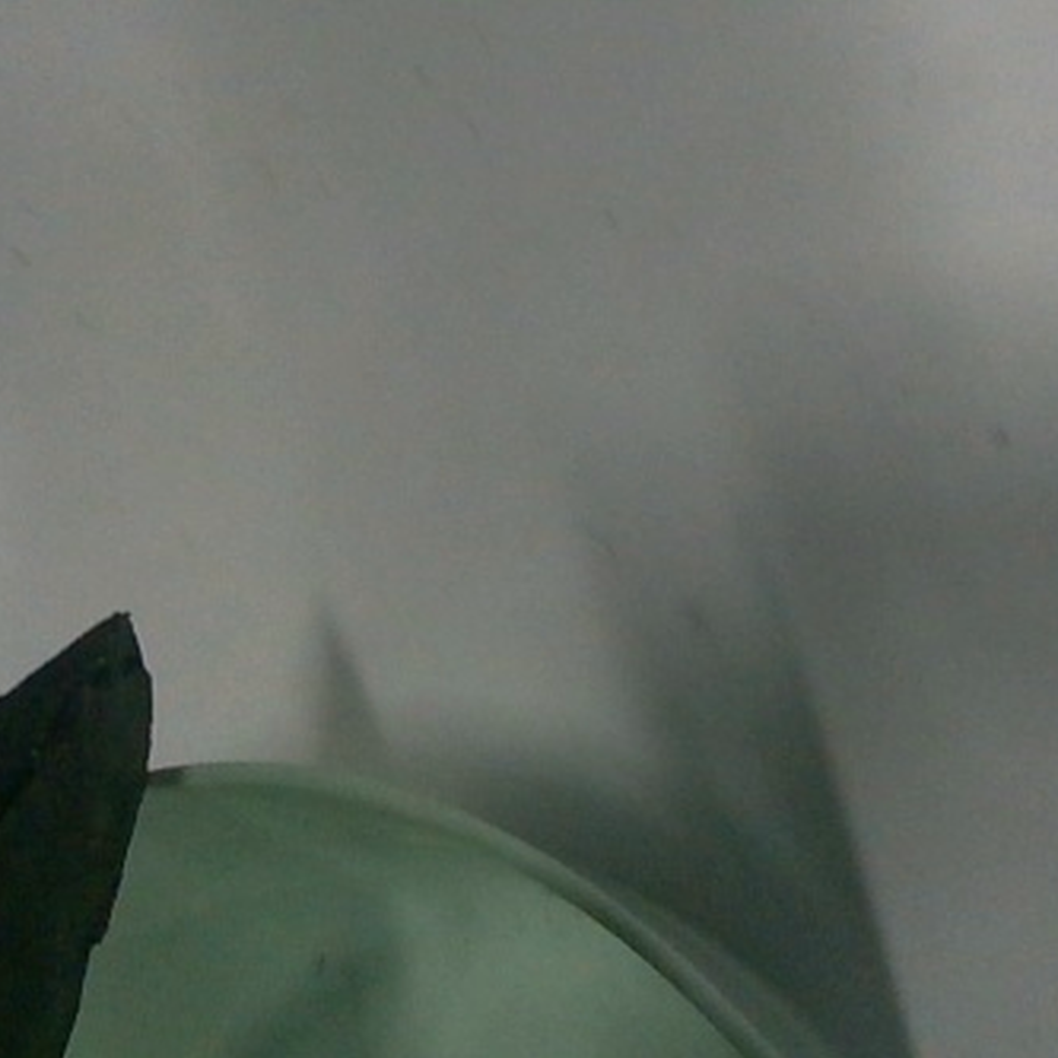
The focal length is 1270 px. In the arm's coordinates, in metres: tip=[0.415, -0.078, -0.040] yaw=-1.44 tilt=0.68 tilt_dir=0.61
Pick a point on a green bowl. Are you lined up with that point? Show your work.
Green bowl: at (386, 961)
Where the gripper would land, going straight down: (754, 628)
Gap right in the picture ≈ -0.040 m
Gap up in the picture ≈ -0.039 m
Picture right, in the arm's axes = (cos(yaw), sin(yaw)) = (cos(-1.44), sin(-1.44)) = (0.130, -0.991)
Picture up, in the arm's axes = (-sin(yaw), cos(yaw)) = (0.991, 0.130)
Move = gap right * picture right + gap up * picture up = -0.040 * (0.130, -0.991) + (-0.039) * (0.991, 0.130) = (-0.044, 0.035) m
Goal = tip + move = (0.415, -0.078) + (-0.044, 0.035) = (0.371, -0.043) m
Distance to move = sqrt((-0.044)^2 + 0.035^2) = 0.056 m
Lined up (within 0.02 m)? 0.056 >= 0.02, so no
